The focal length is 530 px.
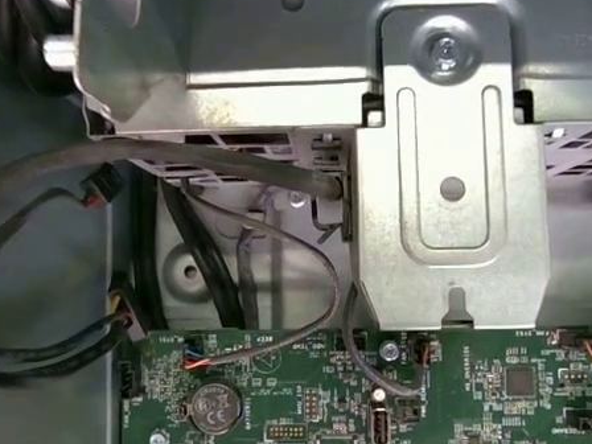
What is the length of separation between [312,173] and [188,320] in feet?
0.393

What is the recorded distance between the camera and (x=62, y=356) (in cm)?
15.7

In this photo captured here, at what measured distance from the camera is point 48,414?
0.530 feet

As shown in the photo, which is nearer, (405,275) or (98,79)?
(98,79)

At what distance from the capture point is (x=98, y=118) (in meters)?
0.146

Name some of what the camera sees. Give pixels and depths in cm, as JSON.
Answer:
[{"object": "metal bracket", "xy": [448, 181], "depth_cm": 13.3}]

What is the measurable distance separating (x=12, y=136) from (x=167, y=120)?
0.150ft

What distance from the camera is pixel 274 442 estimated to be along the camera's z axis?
208mm

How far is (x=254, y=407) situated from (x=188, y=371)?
3.1 centimetres

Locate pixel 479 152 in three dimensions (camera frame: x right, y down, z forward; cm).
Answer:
(4.7, -1.8, 13.3)

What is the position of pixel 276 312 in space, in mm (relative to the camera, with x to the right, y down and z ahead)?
(-8, 39, 226)

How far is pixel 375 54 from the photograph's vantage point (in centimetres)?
13.9

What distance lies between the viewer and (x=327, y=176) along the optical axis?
0.140 m

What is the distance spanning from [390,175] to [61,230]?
0.356 ft

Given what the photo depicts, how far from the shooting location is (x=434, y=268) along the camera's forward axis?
131mm

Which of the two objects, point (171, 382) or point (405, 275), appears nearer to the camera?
point (405, 275)

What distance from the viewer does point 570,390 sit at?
0.672ft

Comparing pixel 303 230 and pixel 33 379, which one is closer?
pixel 33 379
